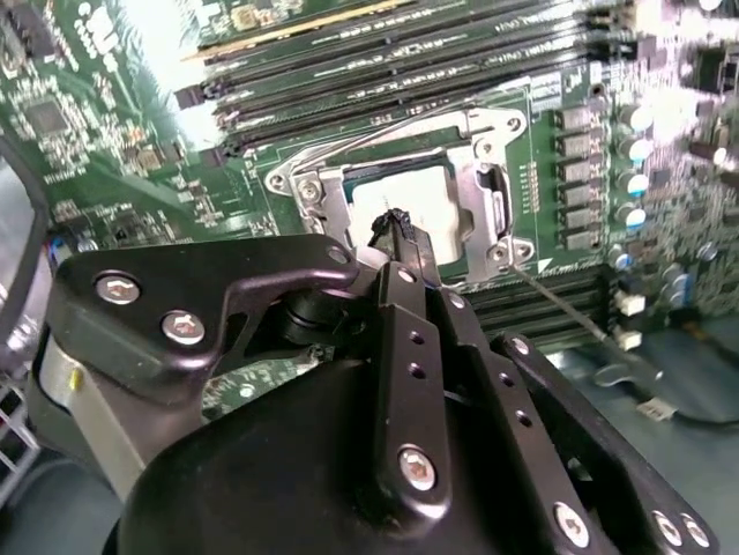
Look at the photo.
Of the two, the surface at x=304, y=325 and the surface at x=148, y=102, which one is farther back?
Options: the surface at x=304, y=325 | the surface at x=148, y=102

the surface at x=148, y=102

The cpu at x=418, y=194 is how far from the surface at x=456, y=76?
Options: 22 mm | 44 mm

44 mm

Say the depth of the cpu at x=418, y=194.
Options: 179 mm | 260 mm

179 mm

What distance separates the surface at x=456, y=76 from the camera?
Options: 247 mm | 164 mm

164 mm

What's the z-distance of the surface at x=625, y=167 from the camera?
Options: 305 mm | 504 mm | 185 mm

185 mm

How far does the surface at x=441, y=123 lie from the point of view of this shot?
Options: 173 mm | 255 mm | 117 mm | 375 mm

173 mm

